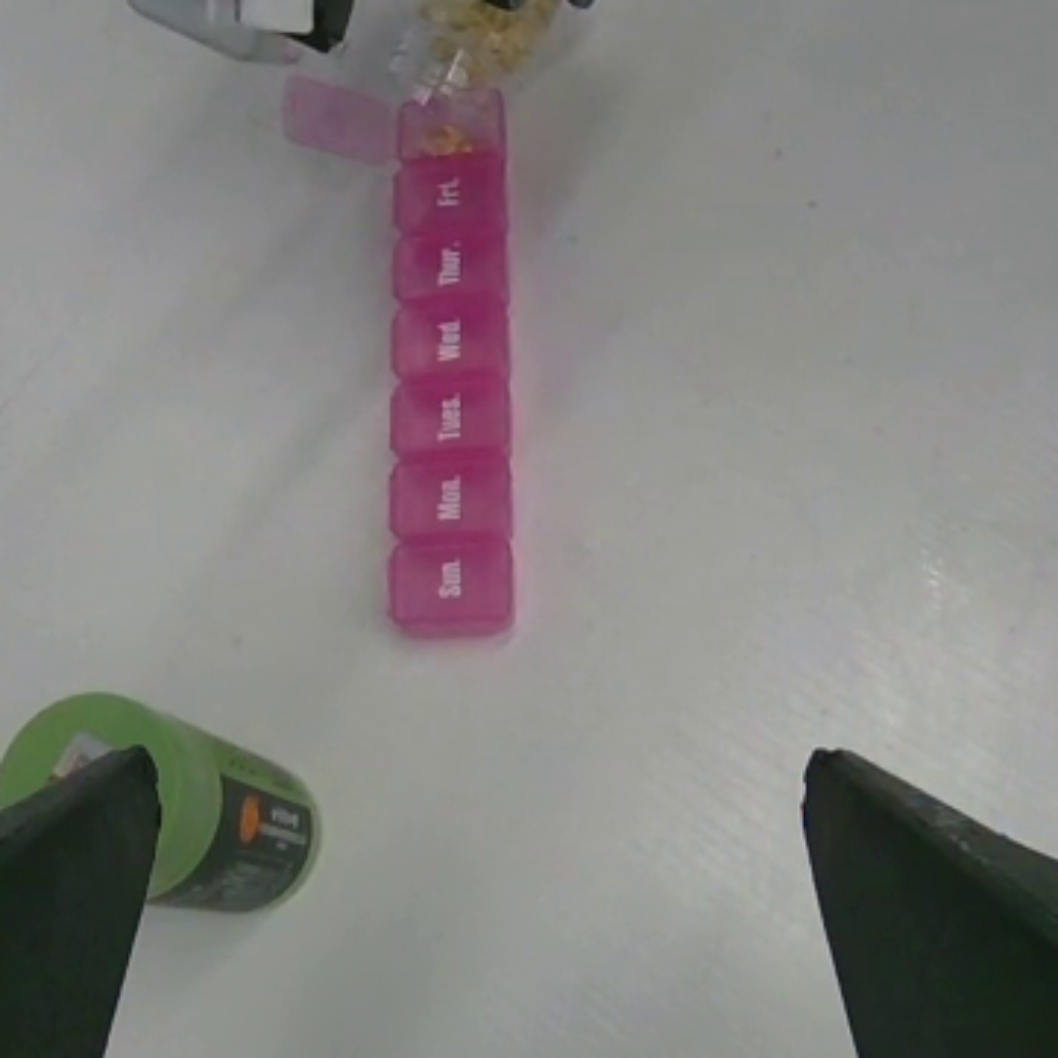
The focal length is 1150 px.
Given the pink pill organizer at column 455, row 567 and the green bottle at column 238, row 830, return the one closer to the camera.
Answer: The green bottle.
The pink pill organizer at column 455, row 567: how wide?
Answer: 3.8 cm.
How far is the green bottle at column 238, row 830 to the pink pill organizer at column 455, row 567?
Answer: 10.8 cm.
